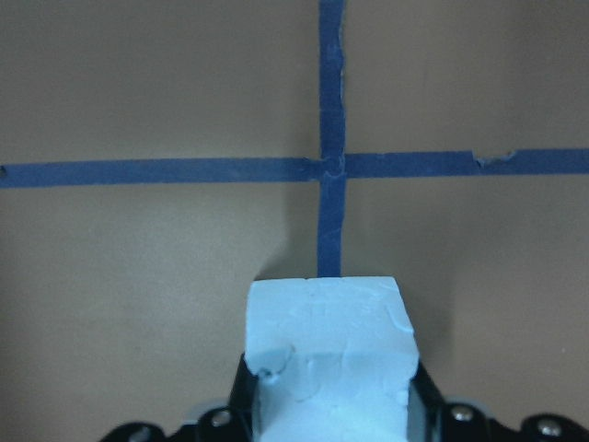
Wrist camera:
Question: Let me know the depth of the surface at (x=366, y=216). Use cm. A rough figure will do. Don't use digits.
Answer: seventeen centimetres

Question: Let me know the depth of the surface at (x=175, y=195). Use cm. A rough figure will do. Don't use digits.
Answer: eighteen centimetres

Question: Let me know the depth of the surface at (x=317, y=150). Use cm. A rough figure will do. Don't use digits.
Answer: seventeen centimetres

